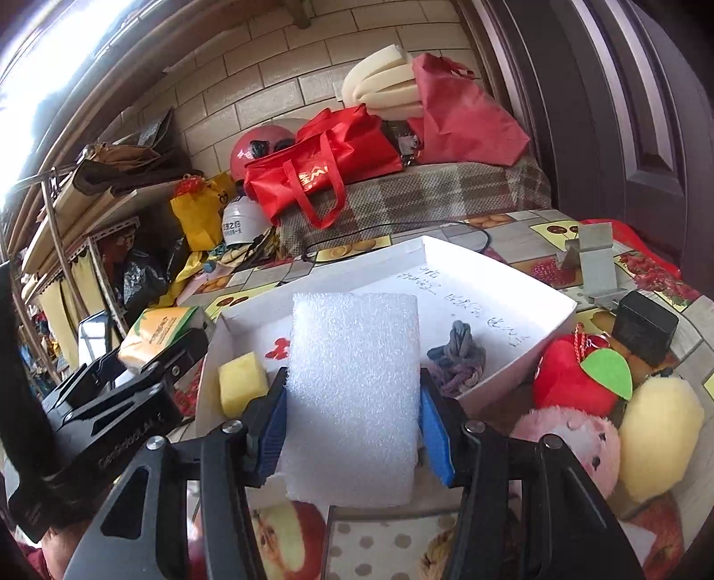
Find a grey metal stand. Give the pixel, then the depth in centimeters.
=> x=589, y=263, 22.1 cm
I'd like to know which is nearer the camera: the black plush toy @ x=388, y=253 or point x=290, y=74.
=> Can't see any black plush toy
Depth to point x=285, y=502, please. I need it in centimeters.
=> 14.0
Point to the fruit-print tablecloth.
=> x=504, y=221
Is it more than 5.3 cm from the camera to the red plush apple? (Y/N)
=> Y
Camera distance of the white foam block in centimeters?
=> 10.4
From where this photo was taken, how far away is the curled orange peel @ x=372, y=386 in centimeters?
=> Not visible
Point x=441, y=232 vs point x=171, y=325: is the first one farther from the camera? (Y/N)
=> Y
